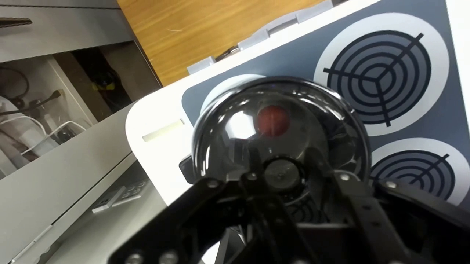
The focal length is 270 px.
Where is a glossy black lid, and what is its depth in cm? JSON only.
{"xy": [279, 116], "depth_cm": 17.9}
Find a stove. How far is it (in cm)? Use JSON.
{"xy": [379, 55], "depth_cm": 25.1}
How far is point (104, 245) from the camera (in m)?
0.691
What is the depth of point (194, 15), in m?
0.758
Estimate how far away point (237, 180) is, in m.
0.132
